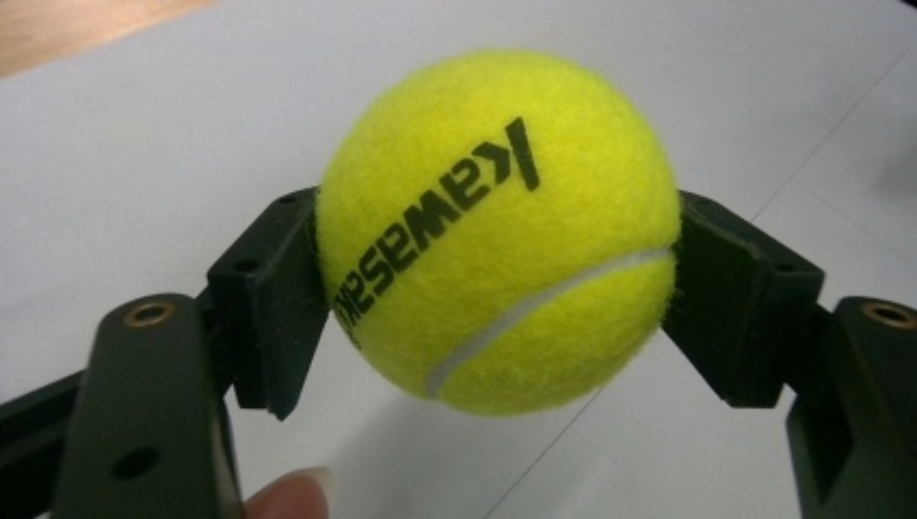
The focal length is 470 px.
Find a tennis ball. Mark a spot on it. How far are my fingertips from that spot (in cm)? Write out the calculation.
Where the fingertips would meet: pixel (479, 239), depth ~ 10.8 cm
Tennis ball: pixel (498, 202), depth ~ 7.2 cm
Ahead = object depth - fingertip depth = 7.2 - 10.8 = -3.6 cm
Right of the fingertips ~ 0.1 cm
Down from the fingertips ~ -0.4 cm
Distance = sqrt(ahead**2 + right**2 + down**2) = sqrt((-3.6)**2 + 0.1**2 + (-0.4)**2) = 3.6 cm
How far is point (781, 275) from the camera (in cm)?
7.5
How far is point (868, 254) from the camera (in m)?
0.240
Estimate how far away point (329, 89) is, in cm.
25.0
